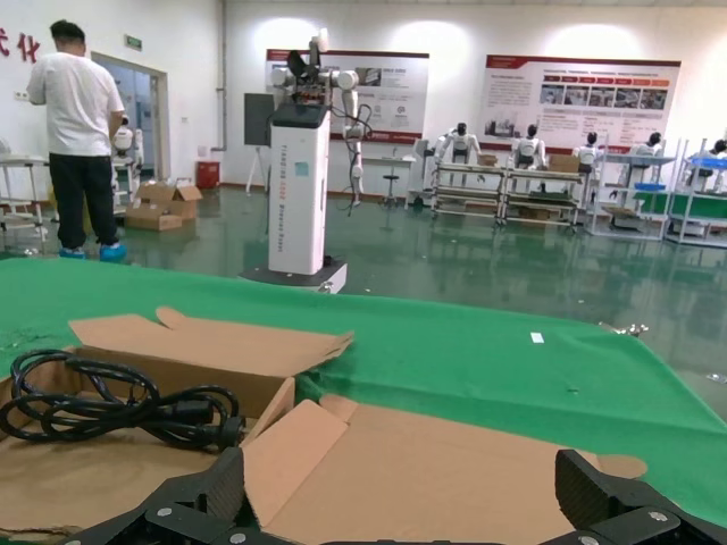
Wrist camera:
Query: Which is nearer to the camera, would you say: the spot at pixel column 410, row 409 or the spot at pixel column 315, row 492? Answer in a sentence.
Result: Depth-wise, of the spot at pixel column 410, row 409 and the spot at pixel column 315, row 492, the nearer is the spot at pixel column 315, row 492.
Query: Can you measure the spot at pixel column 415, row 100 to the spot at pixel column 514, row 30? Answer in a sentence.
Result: The segment joining the spot at pixel column 415, row 100 and the spot at pixel column 514, row 30 has a length of 1.55 meters.
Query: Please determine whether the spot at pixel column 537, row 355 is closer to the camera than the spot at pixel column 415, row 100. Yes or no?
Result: Yes
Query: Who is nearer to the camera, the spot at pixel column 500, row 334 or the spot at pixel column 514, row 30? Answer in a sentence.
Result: Looking at the spot at pixel column 500, row 334 and the spot at pixel column 514, row 30, what sits nearer the lens is the spot at pixel column 500, row 334.
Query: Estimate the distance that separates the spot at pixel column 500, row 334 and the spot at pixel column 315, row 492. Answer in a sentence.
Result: The straight-line distance between the spot at pixel column 500, row 334 and the spot at pixel column 315, row 492 is 0.44 meters.
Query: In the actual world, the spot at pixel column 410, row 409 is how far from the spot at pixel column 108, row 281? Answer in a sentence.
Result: The spot at pixel column 410, row 409 and the spot at pixel column 108, row 281 sit about 0.65 meters from each other.
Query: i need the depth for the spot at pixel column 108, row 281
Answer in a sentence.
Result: The distance from the camera to the spot at pixel column 108, row 281 is 0.84 meters.
